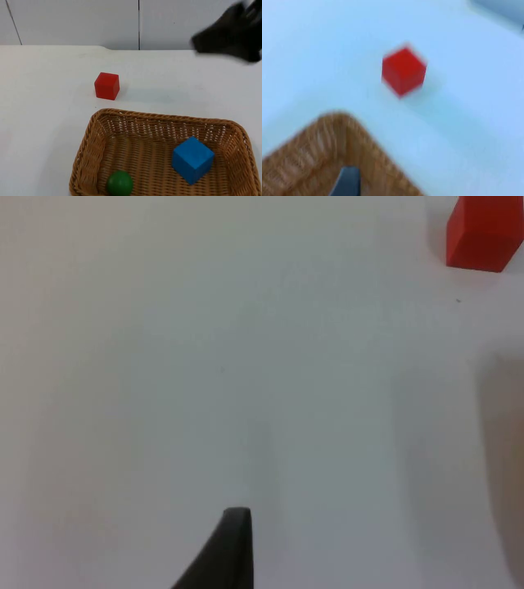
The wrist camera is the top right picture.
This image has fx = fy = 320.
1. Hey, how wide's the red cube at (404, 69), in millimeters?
64 millimeters
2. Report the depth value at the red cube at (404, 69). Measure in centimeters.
47.4 centimeters
